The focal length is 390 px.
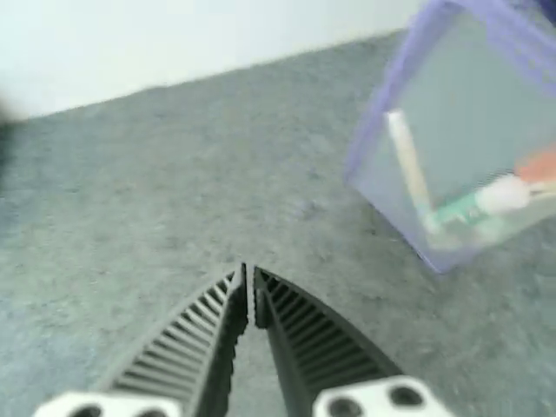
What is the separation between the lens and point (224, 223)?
1.277 ft

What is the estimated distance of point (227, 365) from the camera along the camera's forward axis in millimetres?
100

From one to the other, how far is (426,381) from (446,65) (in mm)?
232

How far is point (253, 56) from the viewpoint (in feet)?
1.570

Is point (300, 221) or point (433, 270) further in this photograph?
point (300, 221)

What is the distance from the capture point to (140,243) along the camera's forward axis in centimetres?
39.0

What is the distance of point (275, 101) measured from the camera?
0.456 m

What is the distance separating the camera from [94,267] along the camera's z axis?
0.384 meters

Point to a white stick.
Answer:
(407,160)

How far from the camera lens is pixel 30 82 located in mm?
450

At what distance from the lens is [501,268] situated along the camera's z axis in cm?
33.8

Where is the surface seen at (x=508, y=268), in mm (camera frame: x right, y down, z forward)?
(199, 51, 337)

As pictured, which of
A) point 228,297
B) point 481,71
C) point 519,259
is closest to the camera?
point 228,297

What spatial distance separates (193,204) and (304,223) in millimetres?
117

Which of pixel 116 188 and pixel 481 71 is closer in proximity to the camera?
pixel 481 71

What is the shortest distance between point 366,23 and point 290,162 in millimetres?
205

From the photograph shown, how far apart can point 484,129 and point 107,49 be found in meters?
0.398

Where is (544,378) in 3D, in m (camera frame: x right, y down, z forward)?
(0.203, 0.128, 0.296)
